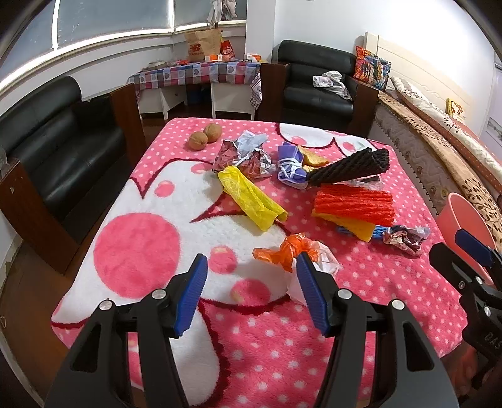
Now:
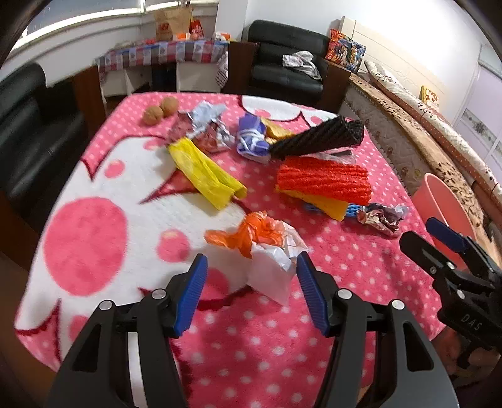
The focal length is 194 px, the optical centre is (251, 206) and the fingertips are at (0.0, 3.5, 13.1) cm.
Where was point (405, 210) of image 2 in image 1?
[427, 230]
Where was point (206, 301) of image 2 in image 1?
[249, 307]
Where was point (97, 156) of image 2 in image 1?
[147, 175]
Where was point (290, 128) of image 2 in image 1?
[324, 155]
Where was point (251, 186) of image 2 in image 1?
[290, 211]
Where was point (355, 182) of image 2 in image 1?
[380, 206]
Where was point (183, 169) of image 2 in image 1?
[231, 194]
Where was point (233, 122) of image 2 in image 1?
[273, 150]
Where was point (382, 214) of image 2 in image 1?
[405, 235]
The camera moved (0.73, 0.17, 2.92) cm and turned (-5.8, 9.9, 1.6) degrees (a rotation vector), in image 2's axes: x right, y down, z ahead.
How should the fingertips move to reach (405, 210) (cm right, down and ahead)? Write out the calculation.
Match in image 1: (427, 230)
Lens distortion: too large to triangulate
Depth ≈ 18.9 cm
Right of the camera ≈ 19.5 cm
Down from the camera ≈ 0.4 cm
From the fingertips = (right, down, depth) − fingertips = (19.5, 0.4, 18.9) − (0.0, 3.5, 13.1) = (19.5, -3.1, 5.8) cm
Between the fingers? no
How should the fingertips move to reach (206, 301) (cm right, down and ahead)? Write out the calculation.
Match in image 1: (249, 307)
Lens distortion: significant, but it mostly cancels in the depth
Without the rotation = (249, 307) rotated by (5.8, -9.9, -1.6) degrees = (218, 285)
Disparity in y = 285 − 301 = -16 px
Pixels from centre = 285 − 206 = 79 px
Depth = (focal length × move down − pixels from centre × move ahead) / disparity = (194 × 0.17 − 79 × 2.92) / (-16) = (32.98 − 230.68) / (-16) = -197.7 / (-16) = 12.4 cm
Right of the camera ≈ -3.3 cm
Down from the camera ≈ 6.7 cm
From the fingertips = (right, down, depth) − fingertips = (-3.3, 6.7, 12.4) − (0.0, 3.5, 13.1) = (-3.3, 3.2, -0.7) cm
Between the fingers? no
